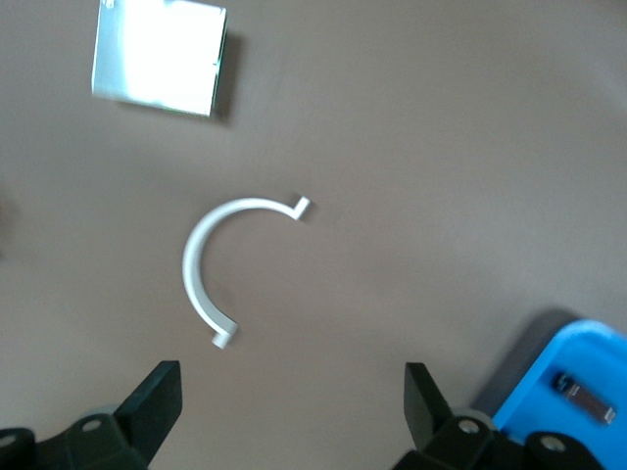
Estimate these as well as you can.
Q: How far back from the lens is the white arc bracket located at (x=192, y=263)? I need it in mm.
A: 432 mm.
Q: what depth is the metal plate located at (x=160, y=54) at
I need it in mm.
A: Estimated at 383 mm.
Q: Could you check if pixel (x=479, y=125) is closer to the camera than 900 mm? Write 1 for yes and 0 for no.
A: 1
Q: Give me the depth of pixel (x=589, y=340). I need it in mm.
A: Pixel (x=589, y=340) sits about 422 mm away.
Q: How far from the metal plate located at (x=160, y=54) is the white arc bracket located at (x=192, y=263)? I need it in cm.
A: Just about 22.2 cm.
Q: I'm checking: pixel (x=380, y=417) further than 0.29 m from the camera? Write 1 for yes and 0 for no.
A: 1
